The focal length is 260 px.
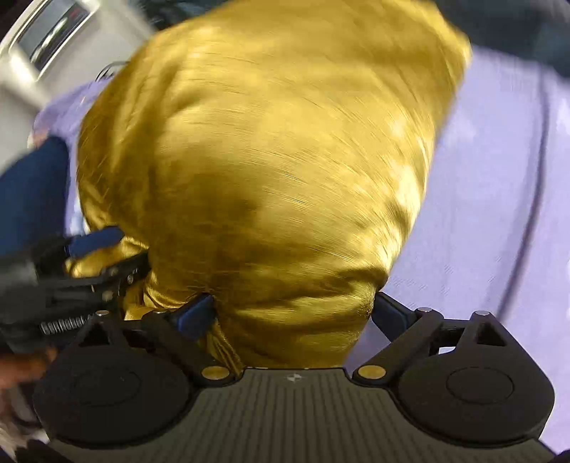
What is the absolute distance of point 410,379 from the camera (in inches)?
1.99

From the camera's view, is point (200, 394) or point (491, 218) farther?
point (491, 218)

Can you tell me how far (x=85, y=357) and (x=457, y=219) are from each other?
0.740ft

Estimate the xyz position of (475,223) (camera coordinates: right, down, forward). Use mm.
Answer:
(140, -6, 172)

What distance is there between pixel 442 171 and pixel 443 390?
0.187m

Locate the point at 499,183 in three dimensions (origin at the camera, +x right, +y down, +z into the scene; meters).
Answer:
(0.171, -0.040, 0.171)

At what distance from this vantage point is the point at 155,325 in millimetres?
74

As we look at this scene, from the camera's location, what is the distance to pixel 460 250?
17.2cm

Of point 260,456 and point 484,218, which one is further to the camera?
point 484,218

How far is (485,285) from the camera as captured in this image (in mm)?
160

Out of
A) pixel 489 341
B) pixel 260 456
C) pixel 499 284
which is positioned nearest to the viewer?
pixel 260 456

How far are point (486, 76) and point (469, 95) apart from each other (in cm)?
5.1

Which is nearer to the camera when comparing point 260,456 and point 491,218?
point 260,456

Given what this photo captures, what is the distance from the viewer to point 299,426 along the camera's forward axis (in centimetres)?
4.0

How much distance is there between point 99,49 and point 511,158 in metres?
0.790

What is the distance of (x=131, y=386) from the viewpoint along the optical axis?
4.4cm

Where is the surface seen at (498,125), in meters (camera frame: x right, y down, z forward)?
(0.191, -0.099, 0.179)

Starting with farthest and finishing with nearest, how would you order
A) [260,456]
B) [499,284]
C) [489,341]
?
1. [499,284]
2. [489,341]
3. [260,456]

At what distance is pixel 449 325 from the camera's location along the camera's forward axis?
76 millimetres

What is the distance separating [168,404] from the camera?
0.042 meters

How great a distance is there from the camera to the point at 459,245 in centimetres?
17.3

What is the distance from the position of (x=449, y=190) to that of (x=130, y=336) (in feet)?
0.717
